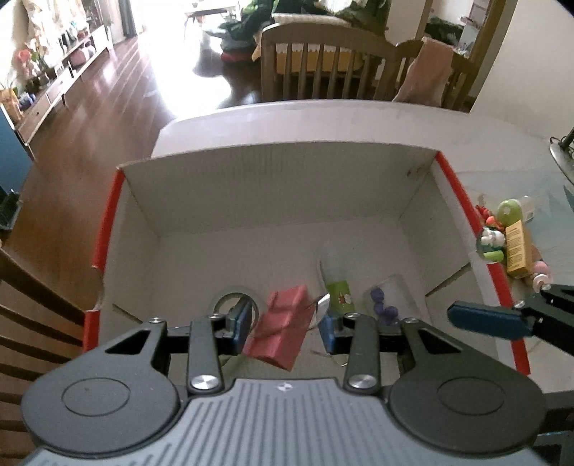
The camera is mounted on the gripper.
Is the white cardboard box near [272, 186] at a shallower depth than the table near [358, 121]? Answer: Yes.
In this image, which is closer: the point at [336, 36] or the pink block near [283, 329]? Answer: pink block near [283, 329]
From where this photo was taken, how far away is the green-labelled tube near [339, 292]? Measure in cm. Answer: 23.1
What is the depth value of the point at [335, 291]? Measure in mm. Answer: 232
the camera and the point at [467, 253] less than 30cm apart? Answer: Yes.
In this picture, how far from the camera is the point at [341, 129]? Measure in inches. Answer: 15.0
